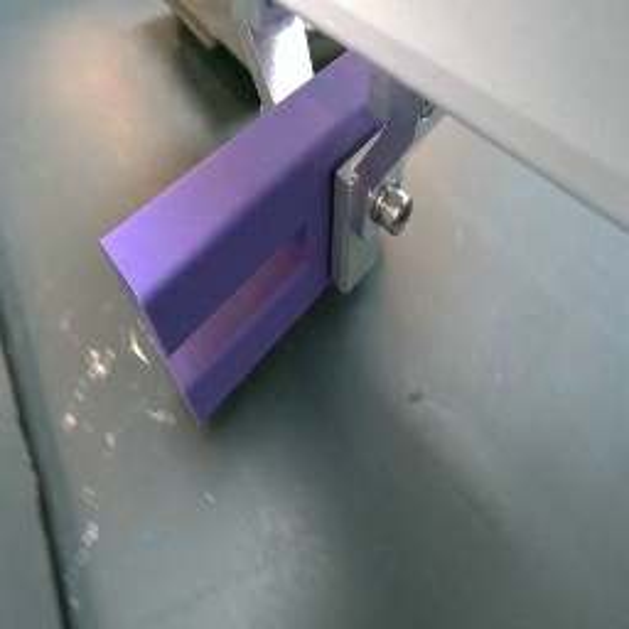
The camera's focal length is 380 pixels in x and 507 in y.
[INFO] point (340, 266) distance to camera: 14.5 cm
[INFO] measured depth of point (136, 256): 9.6 cm
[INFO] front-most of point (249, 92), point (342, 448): Point (342, 448)
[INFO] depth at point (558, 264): 15.8 cm
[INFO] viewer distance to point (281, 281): 13.6 cm
